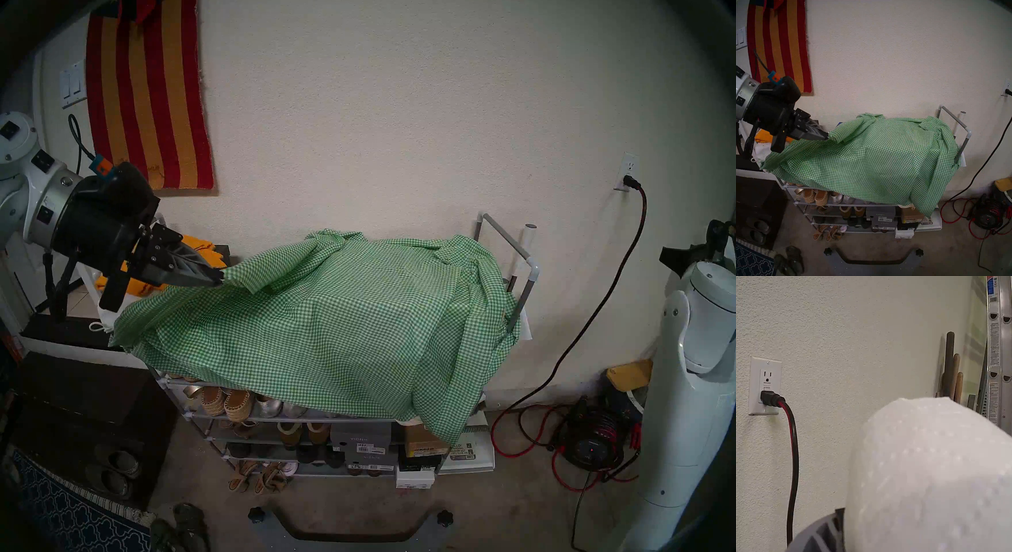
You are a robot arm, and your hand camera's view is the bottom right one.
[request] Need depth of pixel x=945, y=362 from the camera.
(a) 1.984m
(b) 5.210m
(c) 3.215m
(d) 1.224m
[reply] (d)
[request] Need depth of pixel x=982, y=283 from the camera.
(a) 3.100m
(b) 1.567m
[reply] (b)
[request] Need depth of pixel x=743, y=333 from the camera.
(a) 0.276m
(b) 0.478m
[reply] (b)
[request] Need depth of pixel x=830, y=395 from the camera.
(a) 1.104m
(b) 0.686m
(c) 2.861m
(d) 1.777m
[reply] (b)
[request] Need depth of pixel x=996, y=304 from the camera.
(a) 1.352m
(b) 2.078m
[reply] (a)
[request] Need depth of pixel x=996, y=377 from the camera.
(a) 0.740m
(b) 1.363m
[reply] (b)
